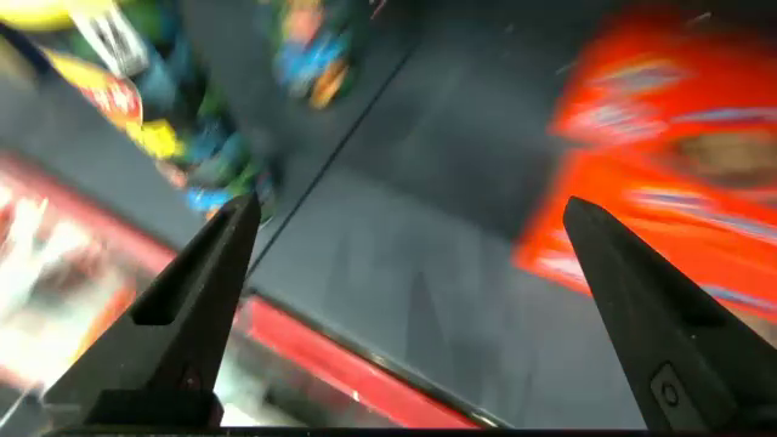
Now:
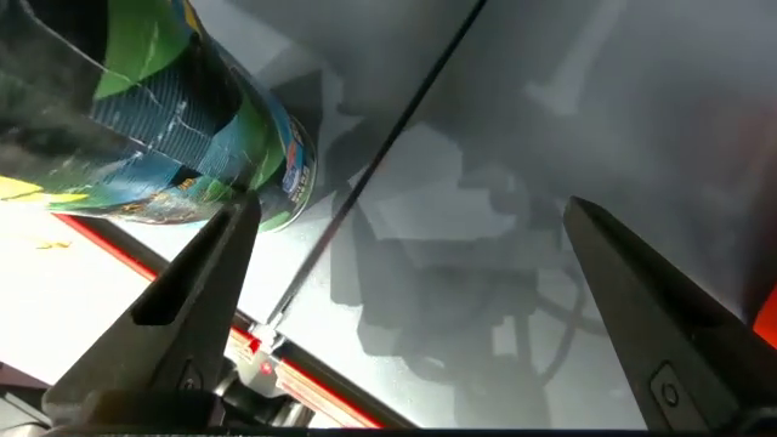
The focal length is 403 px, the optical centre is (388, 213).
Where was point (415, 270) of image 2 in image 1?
[337, 242]
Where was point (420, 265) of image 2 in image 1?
[340, 240]
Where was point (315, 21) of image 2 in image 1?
[282, 119]
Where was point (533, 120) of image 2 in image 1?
[406, 160]
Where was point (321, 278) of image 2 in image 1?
[279, 251]
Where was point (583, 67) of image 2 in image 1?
[434, 131]
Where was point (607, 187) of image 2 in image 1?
[451, 191]
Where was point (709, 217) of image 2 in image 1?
[513, 203]
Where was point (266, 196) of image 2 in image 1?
[246, 186]
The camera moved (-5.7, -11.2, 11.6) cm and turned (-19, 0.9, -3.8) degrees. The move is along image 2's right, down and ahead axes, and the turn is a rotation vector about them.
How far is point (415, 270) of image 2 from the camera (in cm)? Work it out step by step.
In image 1: (337, 242)
Lens distortion: small
With the camera's turn undone = (337, 242) rotated by (19, -0.9, 3.8) degrees = (331, 102)
Shift in y = 102 - 270 = -168 px
Pixels from centre = 102 - 213 = -111 px
Depth = (focal length * move down - pixels from centre * move ahead) / shift = (403 * (-11.2) - (-111) * 11.6) / (-168) = (-4513.6 - (-1287.6)) / (-168) = -3226 / (-168) = 19.2 cm
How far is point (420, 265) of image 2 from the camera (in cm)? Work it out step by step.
In image 1: (340, 240)
Lens distortion: small
With the camera's turn undone = (340, 240) rotated by (19, -0.9, 3.8) degrees = (335, 100)
Shift in y = 100 - 265 = -165 px
Pixels from centre = 100 - 213 = -113 px
Depth = (focal length * move down - pixels from centre * move ahead) / shift = (403 * (-11.2) - (-113) * 11.6) / (-165) = (-4513.6 - (-1310.8)) / (-165) = -3202.8 / (-165) = 19.4 cm
